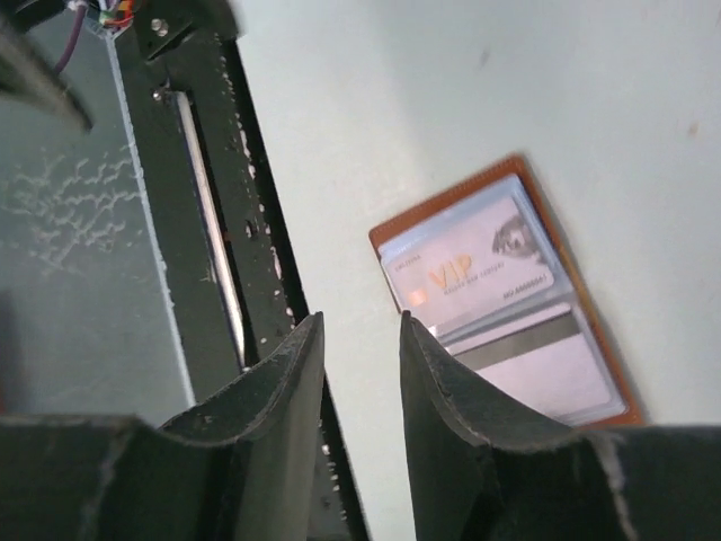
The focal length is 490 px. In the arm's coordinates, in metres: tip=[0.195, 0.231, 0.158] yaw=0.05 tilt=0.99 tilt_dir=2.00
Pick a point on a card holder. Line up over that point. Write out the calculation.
Card holder: at (503, 304)
Spot straight below the gripper: (486, 300)
Gap right in the picture ≈ 0.009 m
Gap up in the picture ≈ -0.001 m
Picture right, in the arm's axes = (cos(yaw), sin(yaw)) = (cos(0.05), sin(0.05)) = (0.999, 0.050)
Picture up, in the arm's axes = (-sin(yaw), cos(yaw)) = (-0.050, 0.999)
Move = gap right · picture right + gap up · picture up = 0.009 · (0.999, 0.050) + (-0.001) · (-0.050, 0.999) = (0.009, -0.001) m
New position = tip + move = (0.195, 0.231) + (0.009, -0.001) = (0.204, 0.230) m
Length of the move = √(0.009² + (-0.001)²) = 0.009 m
Lined up before moving (within 0.02 m)? 0.009 < 0.02, so yes
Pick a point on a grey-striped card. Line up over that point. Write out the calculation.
Grey-striped card: at (542, 367)
Spot straight below the gripper: (486, 300)
Gap right in the picture ≈ 0.029 m
Gap up in the picture ≈ -0.036 m
Picture right, in the arm's axes = (cos(yaw), sin(yaw)) = (cos(0.05), sin(0.05)) = (0.999, 0.050)
Picture up, in the arm's axes = (-sin(yaw), cos(yaw)) = (-0.050, 0.999)
Move = gap right · picture right + gap up · picture up = 0.029 · (0.999, 0.050) + (-0.036) · (-0.050, 0.999) = (0.031, -0.035) m
New position = tip + move = (0.195, 0.231) + (0.031, -0.035) = (0.226, 0.196) m
Length of the move = √(0.031² + (-0.035)²) = 0.047 m
Lined up before moving (within 0.02 m)? 0.047 ≥ 0.02, so no
